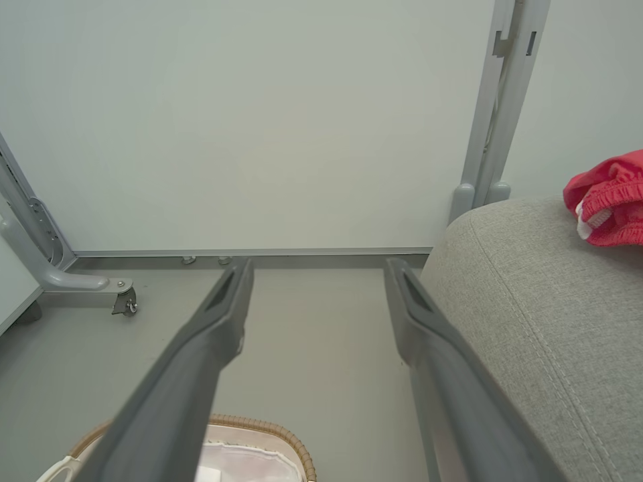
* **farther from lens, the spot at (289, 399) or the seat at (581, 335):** The spot at (289, 399).
